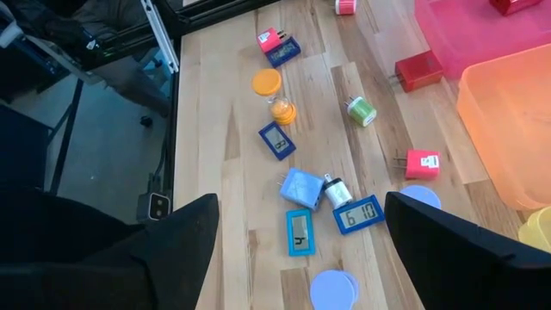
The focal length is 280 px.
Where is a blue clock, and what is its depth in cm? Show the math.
Position in the image: (356, 213)
Opposite edges: (337, 222), (380, 206)
Apparent span = √((380 - 337)² + (222 - 206)²) = 46 px
Physical span ≈ 6.1 cm
Depth = focal length × physical span / apparent span = 280 × 6.1 / 46 = 37.1 cm
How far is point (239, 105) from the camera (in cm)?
52.9
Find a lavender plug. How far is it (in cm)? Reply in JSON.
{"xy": [300, 186], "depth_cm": 40.3}
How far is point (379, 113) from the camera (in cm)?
44.1
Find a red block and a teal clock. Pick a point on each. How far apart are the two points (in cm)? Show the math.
Red block: at (420, 70), depth ≈ 41.9 cm
Teal clock: at (300, 232), depth ≈ 39.4 cm
Difference across the image ≈ 30.0 cm
Depth difference = 41.9 - 39.4 = 2.5 cm
Straight-line distance = √(difference across the image² + depth difference²) = √(30.0² + 2.5²) = 30.1 cm
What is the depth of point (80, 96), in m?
2.135
